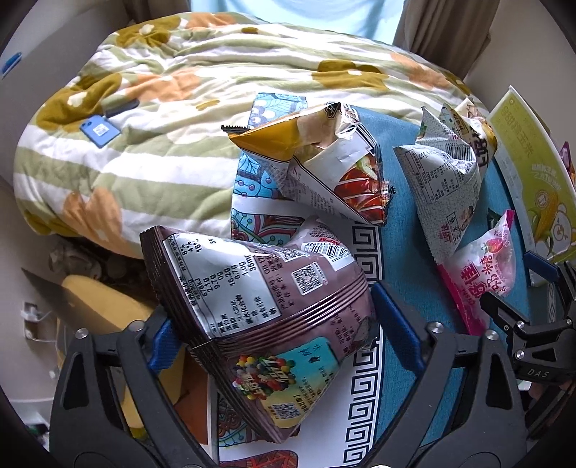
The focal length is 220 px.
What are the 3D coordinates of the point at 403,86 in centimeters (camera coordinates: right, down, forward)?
(39.0, -45.4, 58.4)

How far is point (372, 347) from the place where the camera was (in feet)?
0.451

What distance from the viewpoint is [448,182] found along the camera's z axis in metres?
0.131

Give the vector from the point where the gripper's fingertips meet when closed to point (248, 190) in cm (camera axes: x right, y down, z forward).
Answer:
(-3.2, -5.9, 4.8)

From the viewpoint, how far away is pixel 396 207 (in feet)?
0.616

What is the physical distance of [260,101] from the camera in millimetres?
230

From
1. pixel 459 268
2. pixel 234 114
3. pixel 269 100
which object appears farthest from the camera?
pixel 234 114

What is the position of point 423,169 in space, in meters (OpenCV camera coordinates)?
(0.094, -0.036, 0.132)

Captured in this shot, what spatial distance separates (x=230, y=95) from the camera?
0.494m

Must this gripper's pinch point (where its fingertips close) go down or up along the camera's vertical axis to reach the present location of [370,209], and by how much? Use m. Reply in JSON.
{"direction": "up", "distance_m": 0.040}

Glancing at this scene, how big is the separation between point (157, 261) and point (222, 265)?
1.11 inches

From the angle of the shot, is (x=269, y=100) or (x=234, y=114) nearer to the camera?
(x=269, y=100)

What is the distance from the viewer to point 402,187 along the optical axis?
198 millimetres

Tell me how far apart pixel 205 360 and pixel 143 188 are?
0.432 meters

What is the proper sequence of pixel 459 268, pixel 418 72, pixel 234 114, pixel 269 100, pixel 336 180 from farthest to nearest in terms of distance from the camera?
1. pixel 418 72
2. pixel 234 114
3. pixel 269 100
4. pixel 459 268
5. pixel 336 180

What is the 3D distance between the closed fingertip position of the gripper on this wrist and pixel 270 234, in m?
0.046

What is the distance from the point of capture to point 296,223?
17.3 centimetres

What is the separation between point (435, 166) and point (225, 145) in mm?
405

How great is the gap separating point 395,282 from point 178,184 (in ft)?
1.331

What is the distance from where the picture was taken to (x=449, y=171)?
0.418ft

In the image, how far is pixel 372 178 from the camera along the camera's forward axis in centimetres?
10.9

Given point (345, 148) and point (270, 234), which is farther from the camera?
point (270, 234)

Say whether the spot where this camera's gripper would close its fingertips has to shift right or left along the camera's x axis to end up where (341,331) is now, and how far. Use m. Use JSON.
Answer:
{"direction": "right", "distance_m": 0.021}

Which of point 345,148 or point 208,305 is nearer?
point 208,305

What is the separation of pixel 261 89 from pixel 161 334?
1.915 ft

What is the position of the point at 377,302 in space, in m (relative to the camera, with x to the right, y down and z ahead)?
(0.042, 0.038, 0.093)
